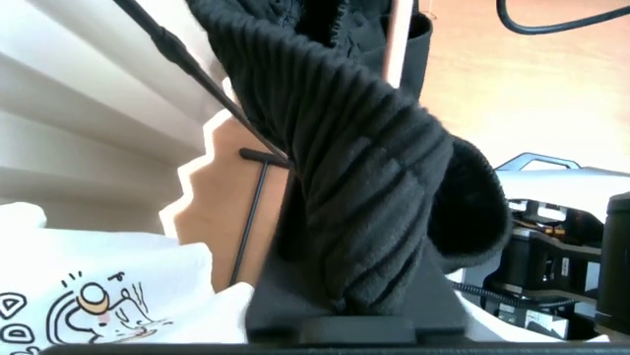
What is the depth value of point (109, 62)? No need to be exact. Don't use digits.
Eighty-four centimetres.
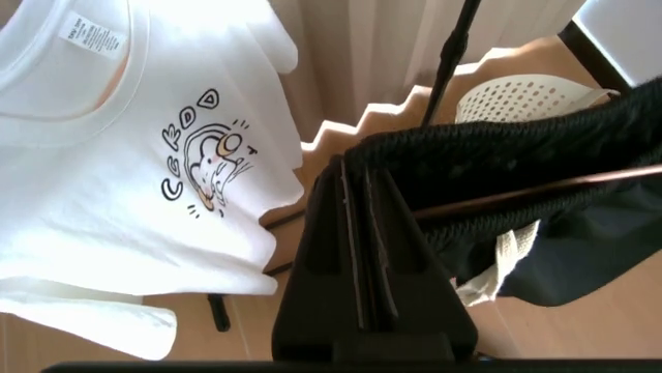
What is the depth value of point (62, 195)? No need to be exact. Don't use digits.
Thirty-three centimetres.
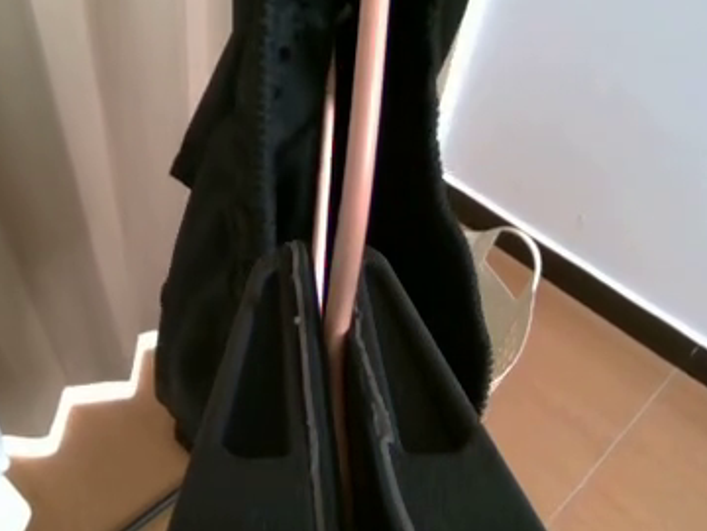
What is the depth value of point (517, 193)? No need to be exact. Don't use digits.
One hundred fifty-two centimetres.
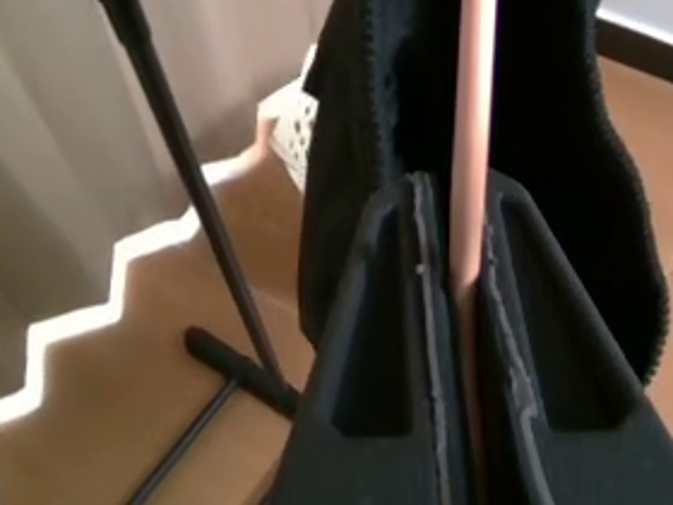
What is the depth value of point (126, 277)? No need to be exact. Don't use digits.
One hundred forty-two centimetres.
